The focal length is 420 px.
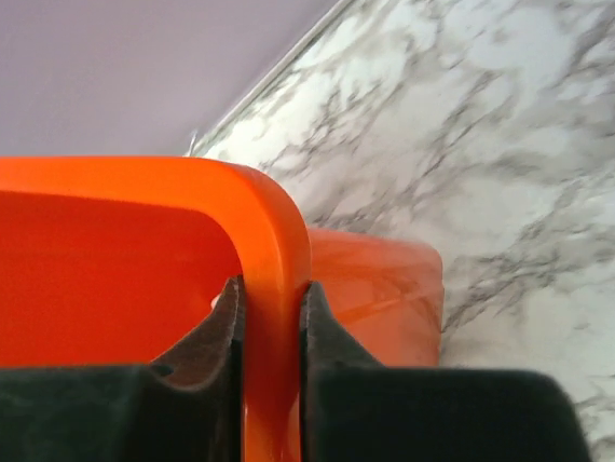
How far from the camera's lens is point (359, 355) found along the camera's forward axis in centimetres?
8.3

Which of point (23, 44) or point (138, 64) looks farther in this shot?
point (138, 64)

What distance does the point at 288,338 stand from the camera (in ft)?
0.417

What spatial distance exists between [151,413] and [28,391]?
0.012 m

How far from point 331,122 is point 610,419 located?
429mm

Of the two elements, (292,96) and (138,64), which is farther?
(292,96)

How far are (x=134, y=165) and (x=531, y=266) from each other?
15.68 inches

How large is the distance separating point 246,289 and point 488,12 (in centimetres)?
46.4

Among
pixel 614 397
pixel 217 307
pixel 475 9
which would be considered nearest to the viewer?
pixel 217 307

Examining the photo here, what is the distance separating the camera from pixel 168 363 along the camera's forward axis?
0.079 meters

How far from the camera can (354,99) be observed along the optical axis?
1.739 ft

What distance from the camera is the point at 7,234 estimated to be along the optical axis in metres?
0.283

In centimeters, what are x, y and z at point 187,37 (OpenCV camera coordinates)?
(-14.0, -22.6, 48.9)

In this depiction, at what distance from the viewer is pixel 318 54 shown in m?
0.557

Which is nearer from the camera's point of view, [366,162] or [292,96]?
[366,162]

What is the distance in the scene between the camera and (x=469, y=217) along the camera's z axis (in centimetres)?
45.8

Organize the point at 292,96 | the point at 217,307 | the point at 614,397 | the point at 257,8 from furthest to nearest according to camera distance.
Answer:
the point at 292,96 → the point at 257,8 → the point at 614,397 → the point at 217,307

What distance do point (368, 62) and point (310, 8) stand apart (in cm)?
10.9

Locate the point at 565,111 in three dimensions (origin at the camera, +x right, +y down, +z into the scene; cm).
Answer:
(25.4, -11.7, 41.8)

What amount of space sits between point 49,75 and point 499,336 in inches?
21.67

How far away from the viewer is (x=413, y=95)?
493 mm

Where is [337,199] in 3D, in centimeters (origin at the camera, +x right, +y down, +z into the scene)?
(3.7, -4.0, 53.6)

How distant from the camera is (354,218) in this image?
20.65 inches
